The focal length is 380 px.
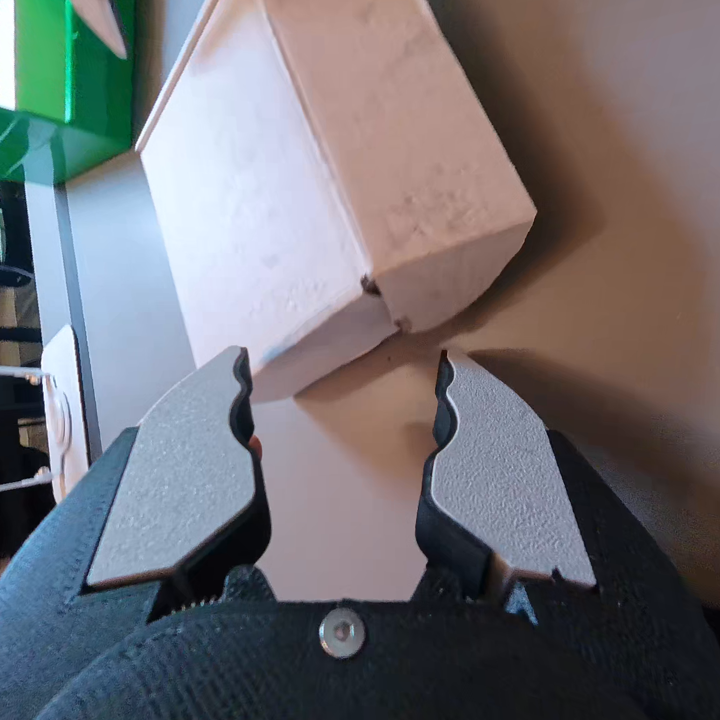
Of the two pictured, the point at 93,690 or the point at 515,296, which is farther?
the point at 515,296

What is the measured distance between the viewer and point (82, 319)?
43.4 centimetres

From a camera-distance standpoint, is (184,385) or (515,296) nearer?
(184,385)

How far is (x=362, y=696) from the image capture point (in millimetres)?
42

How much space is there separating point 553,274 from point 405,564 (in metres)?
0.14

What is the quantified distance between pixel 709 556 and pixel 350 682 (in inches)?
4.71

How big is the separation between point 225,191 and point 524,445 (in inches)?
5.83

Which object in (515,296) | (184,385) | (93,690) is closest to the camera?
(93,690)

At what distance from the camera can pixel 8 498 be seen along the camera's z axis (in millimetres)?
1275

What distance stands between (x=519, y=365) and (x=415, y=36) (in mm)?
115

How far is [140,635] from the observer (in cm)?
4.7

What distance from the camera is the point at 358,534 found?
0.603 ft

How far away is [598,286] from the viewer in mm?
125

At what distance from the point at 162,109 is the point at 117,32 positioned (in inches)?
1.19

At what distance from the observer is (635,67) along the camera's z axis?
120 mm

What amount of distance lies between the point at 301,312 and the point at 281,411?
0.10m

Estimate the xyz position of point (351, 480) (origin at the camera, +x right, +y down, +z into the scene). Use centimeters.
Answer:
(-0.4, 6.1, 18.7)

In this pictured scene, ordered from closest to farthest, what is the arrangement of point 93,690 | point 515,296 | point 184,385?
1. point 93,690
2. point 184,385
3. point 515,296

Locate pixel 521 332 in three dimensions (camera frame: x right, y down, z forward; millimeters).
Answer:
(58, -9, 139)

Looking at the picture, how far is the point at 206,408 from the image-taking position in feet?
0.31

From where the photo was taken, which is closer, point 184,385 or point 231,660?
point 231,660

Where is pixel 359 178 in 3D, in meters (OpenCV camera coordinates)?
(0.000, -0.057, 0.121)

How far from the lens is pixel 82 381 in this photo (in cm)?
43.9
